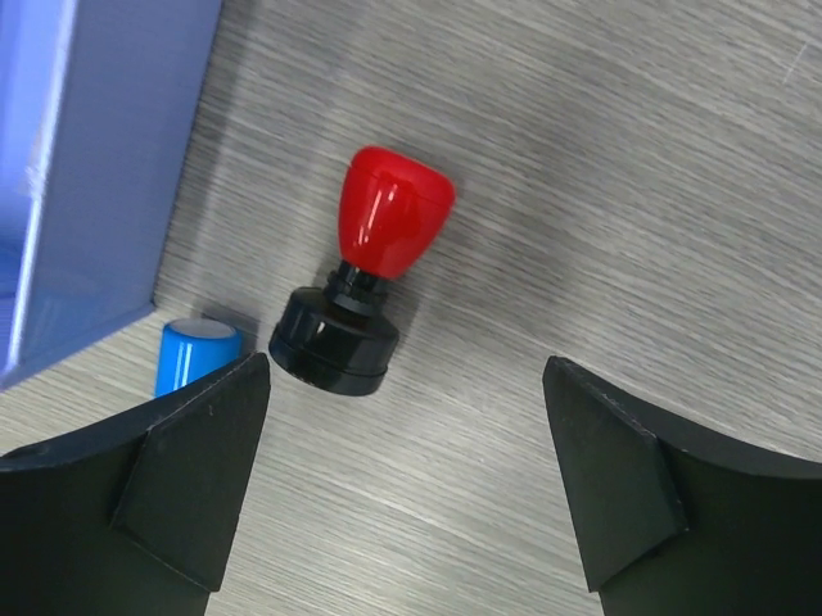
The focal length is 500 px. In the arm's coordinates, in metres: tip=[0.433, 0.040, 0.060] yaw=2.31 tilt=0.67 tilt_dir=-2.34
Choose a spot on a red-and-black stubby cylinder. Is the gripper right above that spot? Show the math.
Red-and-black stubby cylinder: at (332, 340)
Going straight down, the gripper lands at: (411, 331)
Error right in the picture ≈ -0.022 m
Error up in the picture ≈ 0.007 m
Picture right, in the arm's axes = (cos(yaw), sin(yaw)) = (cos(2.31), sin(2.31)) = (-0.674, 0.739)
Picture up, in the arm's axes = (-sin(yaw), cos(yaw)) = (-0.739, -0.674)
Move = error right × picture right + error up × picture up = -0.022 × (-0.674, 0.739) + 0.007 × (-0.739, -0.674) = (0.010, -0.021) m
Target = tip + move = (0.433, 0.040) + (0.010, -0.021) = (0.443, 0.019) m
Length of the move = √(0.010² + (-0.021)²) = 0.023 m
Lined up (within 0.02 m)? 0.023 ≥ 0.02, so no
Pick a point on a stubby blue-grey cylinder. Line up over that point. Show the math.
Stubby blue-grey cylinder: at (195, 345)
Going straight down, the gripper lands at: (411, 331)
Error right in the picture ≈ -0.072 m
Error up in the picture ≈ -0.001 m
Picture right, in the arm's axes = (cos(yaw), sin(yaw)) = (cos(2.31), sin(2.31)) = (-0.674, 0.739)
Picture up, in the arm's axes = (-sin(yaw), cos(yaw)) = (-0.739, -0.674)
Move = error right × picture right + error up × picture up = -0.072 × (-0.674, 0.739) + (-0.001) × (-0.739, -0.674) = (0.049, -0.053) m
Target = tip + move = (0.433, 0.040) + (0.049, -0.053) = (0.482, -0.013) m
Length of the move = √(0.049² + (-0.053)²) = 0.072 m
Lined up before moving (within 0.02 m)? 0.072 ≥ 0.02, so no
